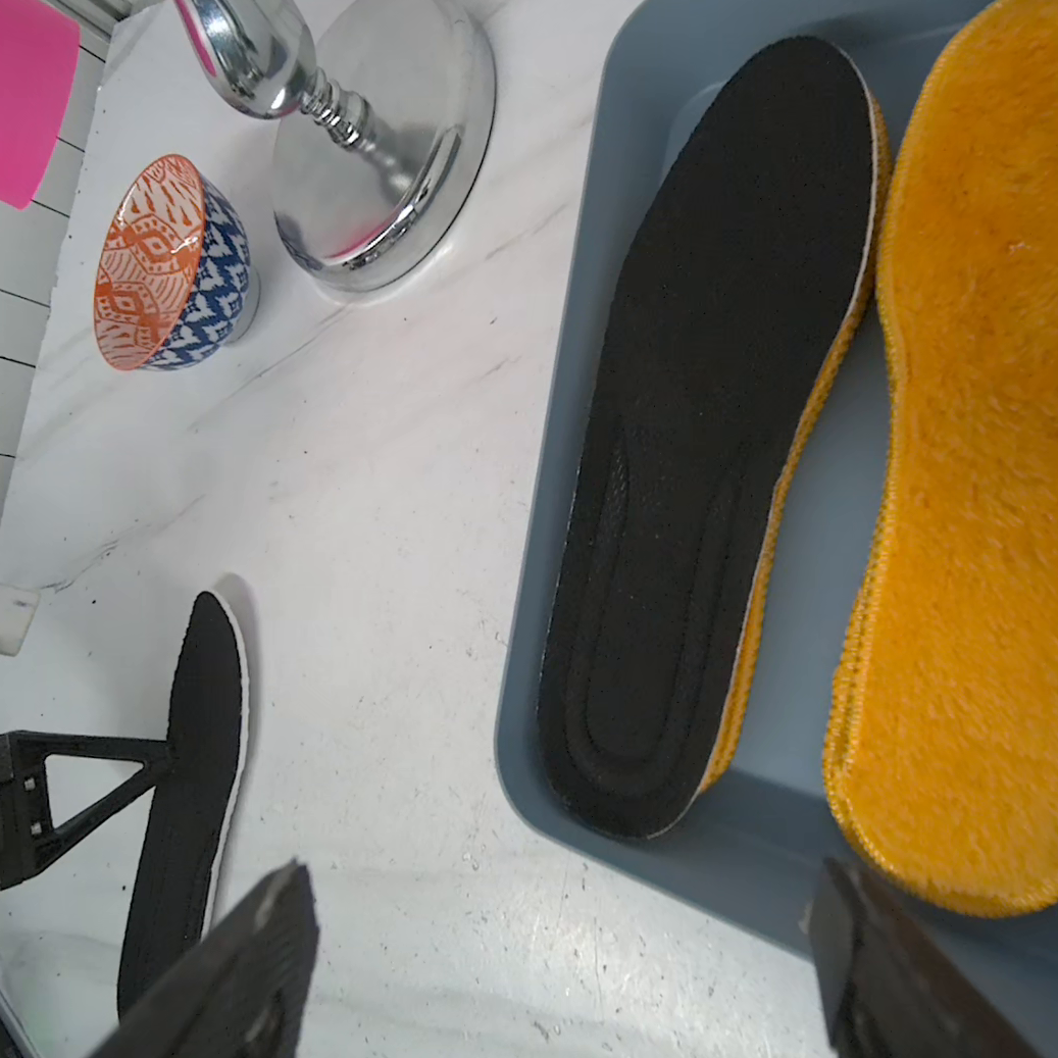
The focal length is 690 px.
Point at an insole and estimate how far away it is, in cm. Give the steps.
Pixel: (745, 273)
Edges: (591, 400), (794, 460)
Apparent size = √((794 − 591)² + (460 − 400)²) = 212 px
Real size ≈ 7.2 cm
Depth = focal length × real size ÷ apparent size = 690 × 7.2 ÷ 212 = 23.4 cm
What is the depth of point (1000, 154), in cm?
19.3
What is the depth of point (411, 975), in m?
0.290
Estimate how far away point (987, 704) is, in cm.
17.8
